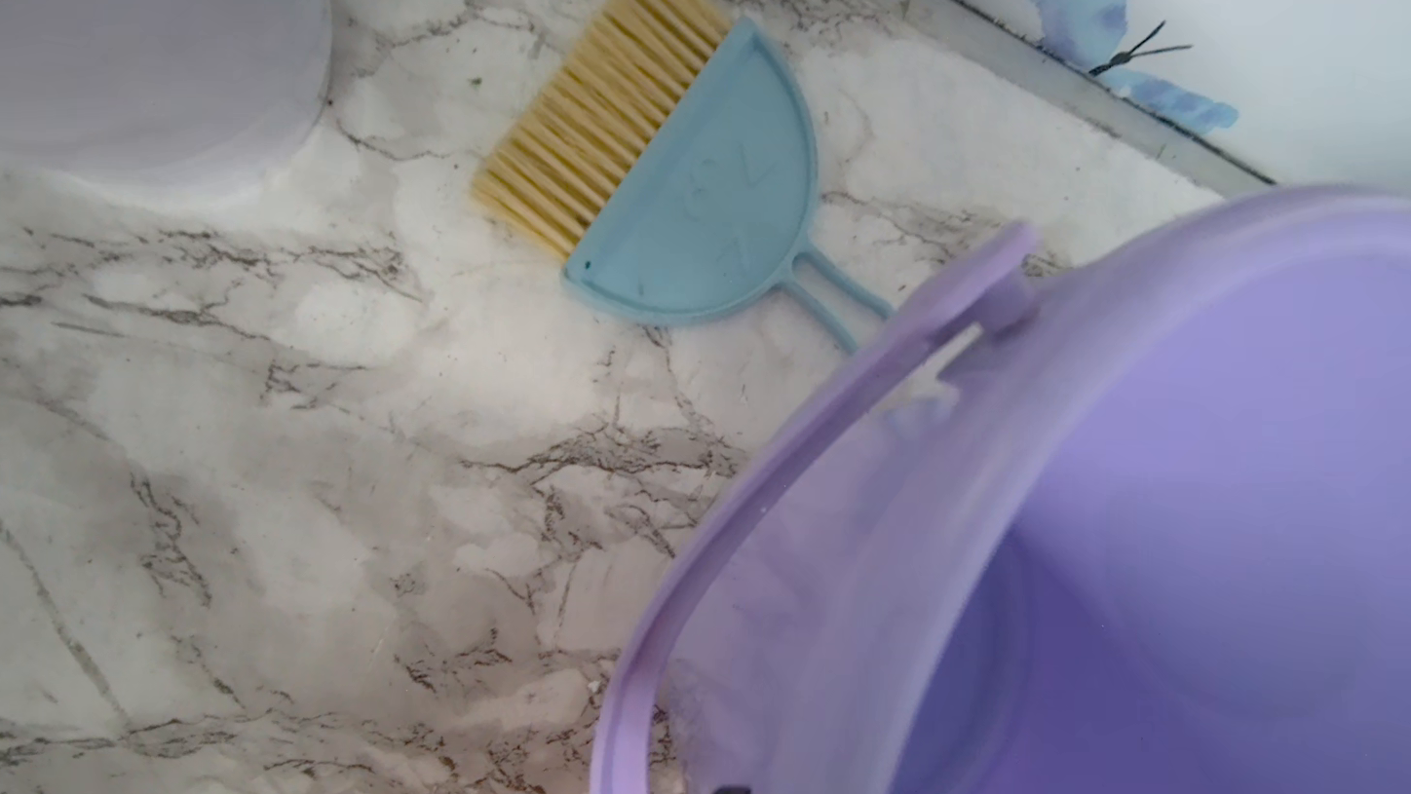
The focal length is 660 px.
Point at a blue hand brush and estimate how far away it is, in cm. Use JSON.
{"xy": [649, 170], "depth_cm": 23.9}
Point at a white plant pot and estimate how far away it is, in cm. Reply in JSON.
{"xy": [130, 60], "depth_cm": 12.4}
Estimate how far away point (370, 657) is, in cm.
21.3
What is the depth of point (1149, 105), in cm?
32.1
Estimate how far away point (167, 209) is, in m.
0.200
